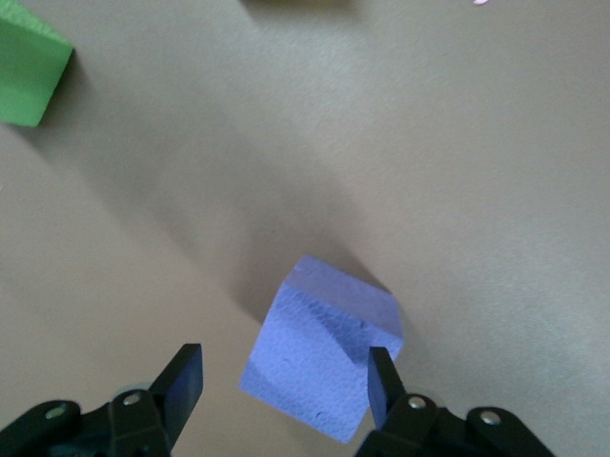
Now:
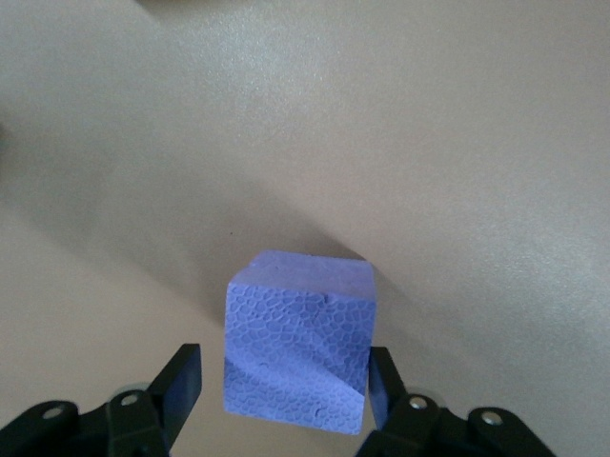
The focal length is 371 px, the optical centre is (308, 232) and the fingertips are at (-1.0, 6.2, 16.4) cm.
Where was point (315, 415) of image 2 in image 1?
[315, 416]
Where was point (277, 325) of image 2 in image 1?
[312, 333]
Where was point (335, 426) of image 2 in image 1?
[329, 430]
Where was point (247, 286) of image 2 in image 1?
[298, 291]
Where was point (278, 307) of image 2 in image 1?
[318, 319]
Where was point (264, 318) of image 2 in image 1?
[303, 323]
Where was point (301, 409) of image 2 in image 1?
[305, 408]
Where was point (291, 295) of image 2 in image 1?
[333, 312]
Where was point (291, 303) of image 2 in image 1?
[330, 318]
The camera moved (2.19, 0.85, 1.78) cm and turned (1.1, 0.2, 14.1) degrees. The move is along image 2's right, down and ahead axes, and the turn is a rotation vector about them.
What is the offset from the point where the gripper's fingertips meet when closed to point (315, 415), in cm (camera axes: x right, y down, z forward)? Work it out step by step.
In image 1: (315, 416)
Lens distortion: small
With the camera's turn undone = (315, 416) rotated by (-1.1, -0.2, -14.1) degrees = (360, 418)
Parallax in x = 360 - 315 = 45 px
Pixels from centre = 360 - 308 = 52 px
Depth = (focal length · move right - pixels from centre · move ahead) / parallax = (371 · 2.19 - 52 · 1.78) / 45 = (812.49 - 92.56) / 45 = 719.93 / 45 = 16.0 cm
Right of the camera = (x - centre x) · depth / focal length = (315 - 308) · 16.0 / 371 = 0.3 cm
Down from the camera = (y - centre y) · depth / focal length = (415 - 232) · 16.0 / 371 = 7.9 cm
From the fingertips = (right, down, depth) - fingertips = (0.3, 7.9, 16.0) - (-1.0, 6.2, 16.4) = (1.3, 1.7, -0.4) cm
Between the fingers? maybe
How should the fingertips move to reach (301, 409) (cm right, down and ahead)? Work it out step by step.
In image 1: (305, 408)
Lens distortion: small
With the camera's turn undone = (305, 408) rotated by (-1.1, -0.2, -14.1) degrees = (348, 412)
Parallax in x = 348 - 301 = 47 px
Pixels from centre = 348 - 308 = 40 px
Depth = (focal length · move right - pixels from centre · move ahead) / parallax = (371 · 2.19 - 40 · 1.78) / 47 = (812.49 - 71.2) / 47 = 741.29 / 47 = 15.8 cm
Right of the camera = (x - centre x) · depth / focal length = (301 - 308) · 15.8 / 371 = -0.3 cm
Down from the camera = (y - centre y) · depth / focal length = (409 - 232) · 15.8 / 371 = 7.5 cm
From the fingertips = (right, down, depth) - fingertips = (-0.3, 7.5, 15.8) - (-1.0, 6.2, 16.4) = (0.7, 1.3, -0.6) cm
Between the fingers? maybe
